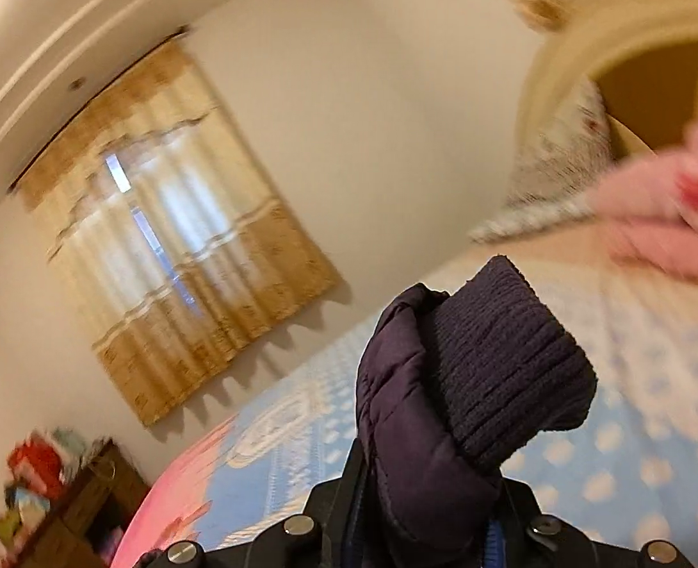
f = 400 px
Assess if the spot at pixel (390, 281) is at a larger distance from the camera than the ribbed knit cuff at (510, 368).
Yes.
